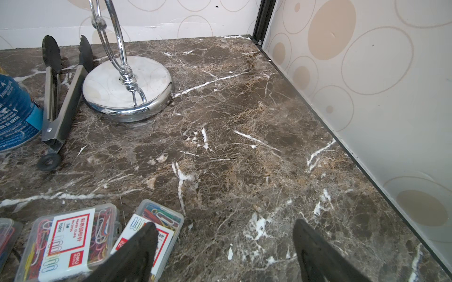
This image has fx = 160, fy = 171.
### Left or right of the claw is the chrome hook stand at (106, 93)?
left

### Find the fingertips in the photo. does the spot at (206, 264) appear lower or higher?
lower

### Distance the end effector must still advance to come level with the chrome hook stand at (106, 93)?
about 19.5 centimetres

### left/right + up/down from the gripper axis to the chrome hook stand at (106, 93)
left by 19.5 centimetres and up by 3.7 centimetres

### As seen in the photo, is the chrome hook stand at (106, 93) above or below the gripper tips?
above

